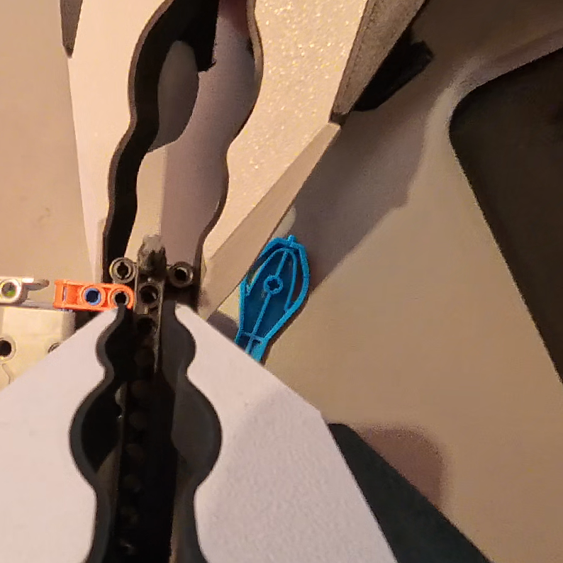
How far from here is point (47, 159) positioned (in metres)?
0.24

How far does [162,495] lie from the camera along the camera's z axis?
0.446ft

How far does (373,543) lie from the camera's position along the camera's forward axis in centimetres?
7.4

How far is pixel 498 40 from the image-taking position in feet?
0.87

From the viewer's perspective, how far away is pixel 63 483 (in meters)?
0.07

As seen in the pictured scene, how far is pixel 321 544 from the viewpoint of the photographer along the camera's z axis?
73 mm

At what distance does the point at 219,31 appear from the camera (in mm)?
259

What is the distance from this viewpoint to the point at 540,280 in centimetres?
23.8

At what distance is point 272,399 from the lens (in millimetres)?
100
